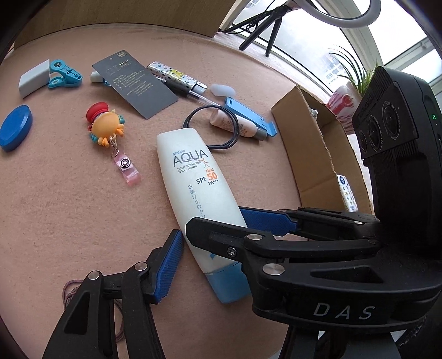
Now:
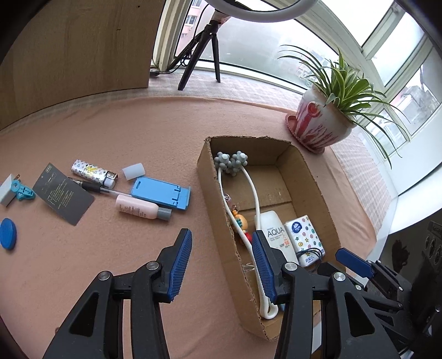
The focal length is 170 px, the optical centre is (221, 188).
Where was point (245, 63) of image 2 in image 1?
[289, 51]
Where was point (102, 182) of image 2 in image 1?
[192, 87]
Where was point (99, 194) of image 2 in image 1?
[185, 97]
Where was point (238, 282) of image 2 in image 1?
[327, 202]
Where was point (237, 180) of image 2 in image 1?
hidden
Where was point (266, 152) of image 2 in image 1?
[319, 117]
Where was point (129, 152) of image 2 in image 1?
[212, 76]
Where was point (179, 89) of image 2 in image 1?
[240, 49]
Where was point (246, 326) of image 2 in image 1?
hidden
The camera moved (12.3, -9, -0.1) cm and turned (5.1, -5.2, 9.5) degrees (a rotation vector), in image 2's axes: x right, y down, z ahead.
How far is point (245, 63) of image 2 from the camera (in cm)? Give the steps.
In image 1: (289, 51)
Lens distortion: too large to triangulate
Depth by eye ~ 49.3 cm
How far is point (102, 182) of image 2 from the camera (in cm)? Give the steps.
In image 1: (192, 87)
Lens distortion: too large to triangulate
Depth by eye ~ 18.8 cm
